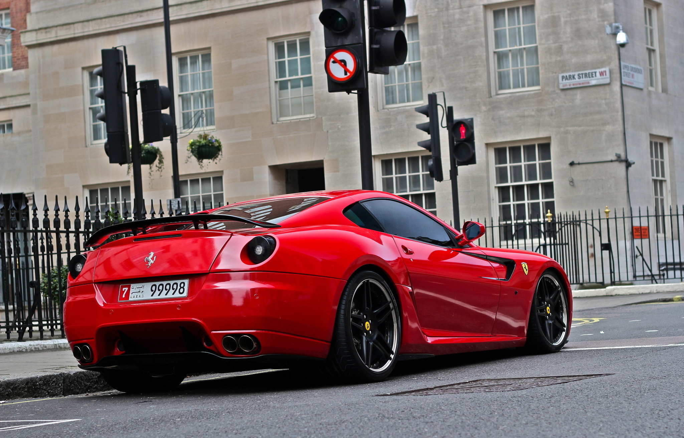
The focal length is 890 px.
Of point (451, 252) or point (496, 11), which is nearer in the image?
point (451, 252)

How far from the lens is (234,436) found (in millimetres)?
3957

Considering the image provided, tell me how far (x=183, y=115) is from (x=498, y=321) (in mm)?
17832

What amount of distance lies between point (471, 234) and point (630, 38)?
14.7m

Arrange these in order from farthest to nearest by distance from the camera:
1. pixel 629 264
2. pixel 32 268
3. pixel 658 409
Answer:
pixel 629 264
pixel 32 268
pixel 658 409

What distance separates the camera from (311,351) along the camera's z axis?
545 centimetres

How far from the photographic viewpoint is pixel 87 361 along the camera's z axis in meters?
5.83

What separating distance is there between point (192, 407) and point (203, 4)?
1960cm

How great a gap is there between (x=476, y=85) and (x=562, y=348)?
13536 mm

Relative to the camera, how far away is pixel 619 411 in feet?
13.7

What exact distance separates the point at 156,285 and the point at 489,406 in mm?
2218

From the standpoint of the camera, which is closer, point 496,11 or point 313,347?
point 313,347

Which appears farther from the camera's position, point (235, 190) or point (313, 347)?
point (235, 190)

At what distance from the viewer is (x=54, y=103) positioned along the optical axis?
2544 cm

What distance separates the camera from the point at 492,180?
68.3ft

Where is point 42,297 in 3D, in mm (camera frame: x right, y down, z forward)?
(-5603, 1478, 16703)

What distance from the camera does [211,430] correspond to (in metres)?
4.16

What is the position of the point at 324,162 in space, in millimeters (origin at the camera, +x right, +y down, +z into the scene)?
(-427, -1406, 22172)

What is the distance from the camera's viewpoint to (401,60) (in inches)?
324

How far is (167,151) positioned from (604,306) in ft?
42.2

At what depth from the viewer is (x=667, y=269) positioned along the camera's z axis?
18156mm

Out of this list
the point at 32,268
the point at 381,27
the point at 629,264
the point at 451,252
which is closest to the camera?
the point at 451,252

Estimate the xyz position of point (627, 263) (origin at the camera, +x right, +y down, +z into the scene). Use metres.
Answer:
(6.26, 0.98, 19.55)
